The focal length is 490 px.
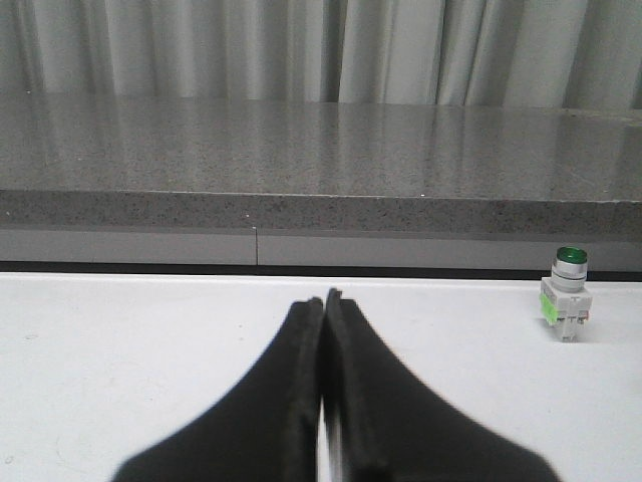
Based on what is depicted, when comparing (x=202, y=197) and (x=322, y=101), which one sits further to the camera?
(x=322, y=101)

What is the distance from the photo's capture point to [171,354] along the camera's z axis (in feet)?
1.357

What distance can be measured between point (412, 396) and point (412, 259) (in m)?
0.478

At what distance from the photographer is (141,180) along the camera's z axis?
0.533 metres

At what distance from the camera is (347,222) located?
1.690ft

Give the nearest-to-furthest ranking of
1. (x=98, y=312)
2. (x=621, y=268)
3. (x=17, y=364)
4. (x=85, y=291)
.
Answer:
(x=17, y=364), (x=98, y=312), (x=85, y=291), (x=621, y=268)

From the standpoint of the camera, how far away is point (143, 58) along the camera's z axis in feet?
3.505

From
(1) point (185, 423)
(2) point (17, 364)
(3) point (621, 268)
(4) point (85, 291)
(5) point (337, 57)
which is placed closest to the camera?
(1) point (185, 423)

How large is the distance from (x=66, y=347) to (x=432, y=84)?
0.891 metres

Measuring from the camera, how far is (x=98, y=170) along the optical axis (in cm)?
56.4

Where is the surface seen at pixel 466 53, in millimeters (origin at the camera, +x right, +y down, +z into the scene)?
(307, -349, 1048)

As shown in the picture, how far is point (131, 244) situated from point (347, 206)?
0.237m

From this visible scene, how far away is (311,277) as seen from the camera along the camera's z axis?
543 millimetres

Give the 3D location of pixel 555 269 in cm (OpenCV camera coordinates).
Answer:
(20.5, 4.5, 43.5)

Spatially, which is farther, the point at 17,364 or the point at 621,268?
the point at 621,268

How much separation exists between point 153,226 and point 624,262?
505 millimetres

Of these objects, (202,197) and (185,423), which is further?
(202,197)

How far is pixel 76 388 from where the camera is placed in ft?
1.227

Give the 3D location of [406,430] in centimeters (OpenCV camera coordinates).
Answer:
(1.1, 2.8, 6.5)

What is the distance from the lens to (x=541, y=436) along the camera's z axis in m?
0.343

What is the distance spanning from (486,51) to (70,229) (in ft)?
2.907

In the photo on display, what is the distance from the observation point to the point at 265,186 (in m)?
0.527

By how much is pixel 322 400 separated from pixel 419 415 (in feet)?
0.142
